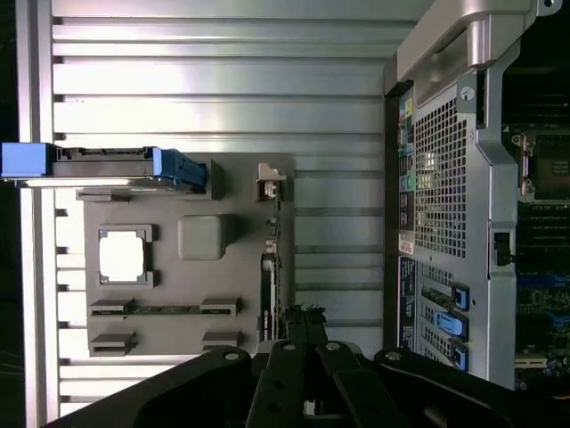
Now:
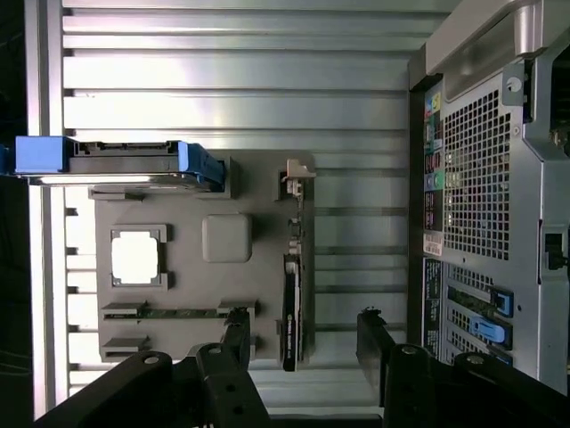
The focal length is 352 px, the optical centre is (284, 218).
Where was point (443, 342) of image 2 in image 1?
[418, 338]
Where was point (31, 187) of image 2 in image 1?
[22, 190]
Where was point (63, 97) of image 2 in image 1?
[53, 102]
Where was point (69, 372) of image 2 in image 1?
[60, 367]
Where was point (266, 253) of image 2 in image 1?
[246, 252]
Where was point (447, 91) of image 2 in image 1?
[417, 97]
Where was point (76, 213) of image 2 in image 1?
[66, 214]
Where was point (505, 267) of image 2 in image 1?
[463, 264]
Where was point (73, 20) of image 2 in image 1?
[63, 29]
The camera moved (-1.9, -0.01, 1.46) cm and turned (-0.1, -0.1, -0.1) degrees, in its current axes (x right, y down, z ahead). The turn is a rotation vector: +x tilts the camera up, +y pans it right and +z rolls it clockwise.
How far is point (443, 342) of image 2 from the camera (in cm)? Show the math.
Match in image 1: (418, 338)
Lens distortion: small
Without the rotation = (418, 338) rotated by (0.1, 0.1, 0.1) degrees = (418, 338)
Shift in x = 418 - 443 = -25 px
Pixels from centre = 418 - 284 = 134 px
Depth = (focal length * move right - pixels from centre * move ahead) / shift = (352 * (-1.9) - 134 * 1.46) / (-25) = (-668.8 - 195.64) / (-25) = -864.44 / (-25) = 34.6 cm
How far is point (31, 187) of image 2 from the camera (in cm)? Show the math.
Match in image 1: (22, 190)
Lens distortion: small
Without the rotation = (22, 190) rotated by (0.1, 0.1, 0.1) degrees = (23, 189)
Shift in x = 23 - 31 = -8 px, too small to triangulate
Depth: about 34.9 cm
